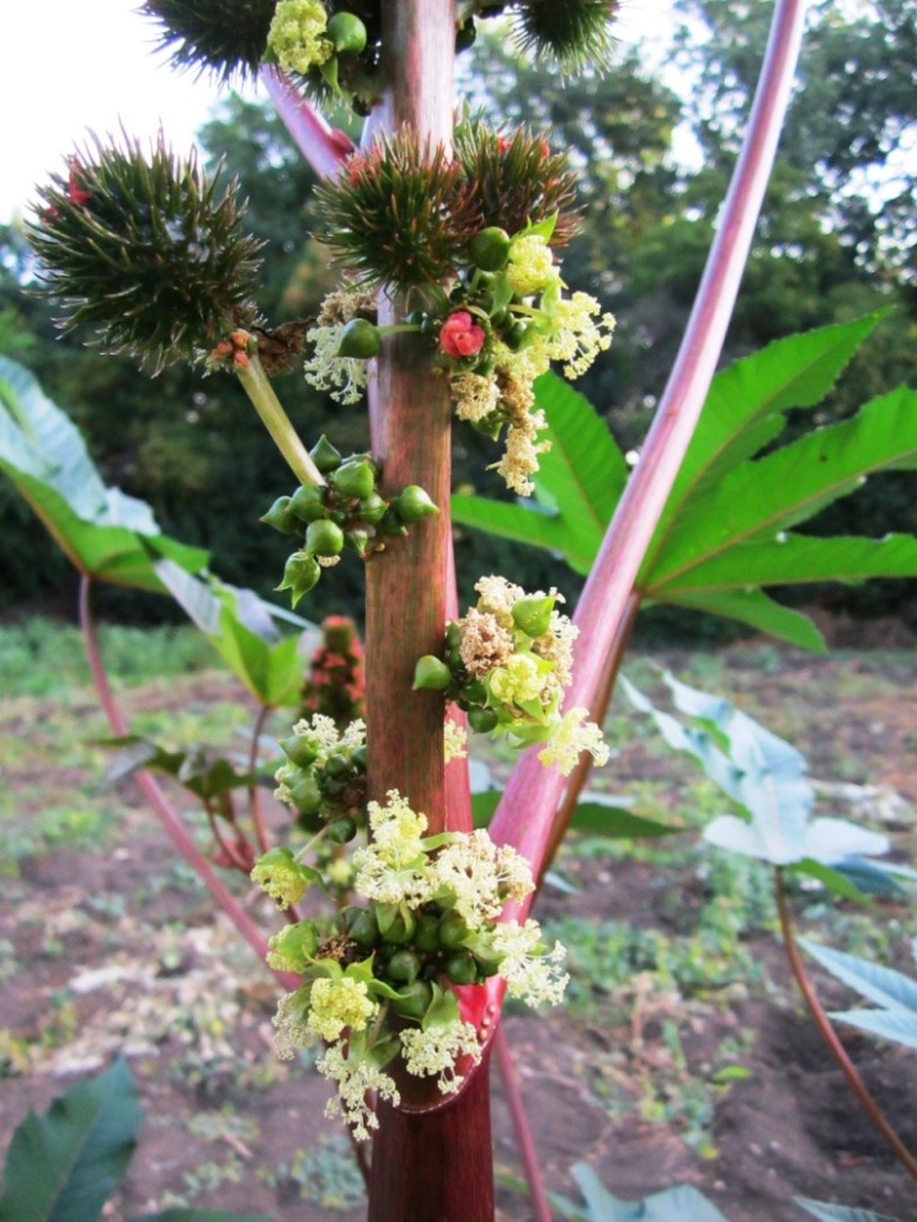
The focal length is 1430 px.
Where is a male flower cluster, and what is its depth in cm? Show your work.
Location: (409, 960)
Endpoints: (330, 1113), (490, 839)
Span in the image = sqrt((490 - 330)^2 + (1113 - 839)^2) = 317 px
Physical span ≈ 5.0 cm
Depth = focal length * physical span / span in the image = 1430 * 5.0 / 317 = 22.6 cm
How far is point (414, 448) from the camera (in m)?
0.231
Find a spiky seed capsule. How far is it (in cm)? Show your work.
Location: (147, 254)
Endpoints: (56, 175), (233, 330)
Span in the image = sqrt((233 - 56)^2 + (330 - 175)^2) = 235 px
Physical span ≈ 3.7 cm
Depth = focal length * physical span / span in the image = 1430 * 3.7 / 235 = 22.5 cm
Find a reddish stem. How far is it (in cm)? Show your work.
Location: (164, 802)
Endpoints: (83, 574), (286, 987)
Span in the image = sqrt((286 - 83)^2 + (987 - 574)^2) = 460 px
Physical span ≈ 13.3 cm
Depth = focal length * physical span / span in the image = 1430 * 13.3 / 460 = 41.3 cm
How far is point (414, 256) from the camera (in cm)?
22.1
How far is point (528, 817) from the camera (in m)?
0.255
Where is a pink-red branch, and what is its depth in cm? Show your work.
Location: (307, 124)
Endpoints: (262, 68), (337, 166)
Span in the image = sqrt((337 - 262)^2 + (166 - 68)^2) = 123 px
Physical span ≈ 2.3 cm
Depth = focal length * physical span / span in the image = 1430 * 2.3 / 123 = 26.7 cm
